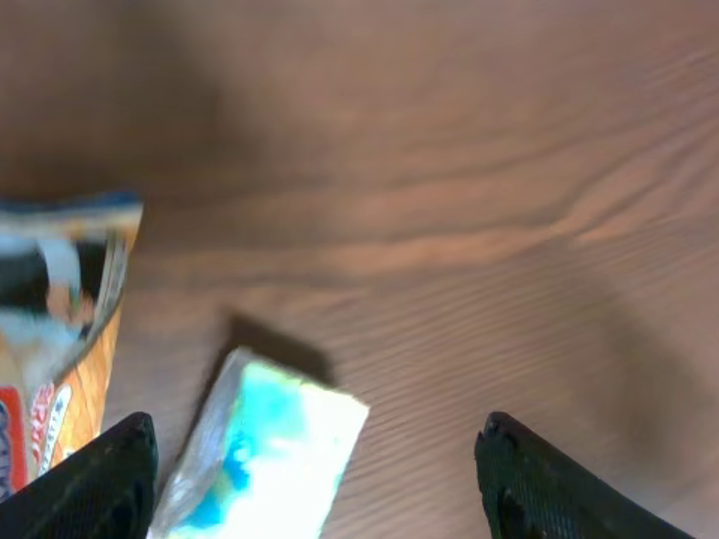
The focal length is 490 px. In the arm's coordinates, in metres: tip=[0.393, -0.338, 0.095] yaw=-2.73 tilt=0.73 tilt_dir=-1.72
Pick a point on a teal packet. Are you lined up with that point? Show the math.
Teal packet: at (255, 479)
Where the gripper would land if lowered vertically: (206, 395)
Error right in the picture ≈ 0.012 m
Error up in the picture ≈ -0.024 m
Picture right, in the arm's axes = (cos(yaw), sin(yaw)) = (cos(-2.73), sin(-2.73)) = (-0.916, -0.400)
Picture up, in the arm's axes = (-sin(yaw), cos(yaw)) = (0.400, -0.916)
Move = error right * picture right + error up * picture up = 0.012 * (-0.916, -0.400) + (-0.024) * (0.400, -0.916) = (-0.021, 0.017) m
New position = tip + move = (0.393, -0.338) + (-0.021, 0.017) = (0.372, -0.321) m
Distance to move = sqrt((-0.021)^2 + 0.017^2) = 0.027 m
Lined up (within 0.02 m)? 0.027 >= 0.02, so no
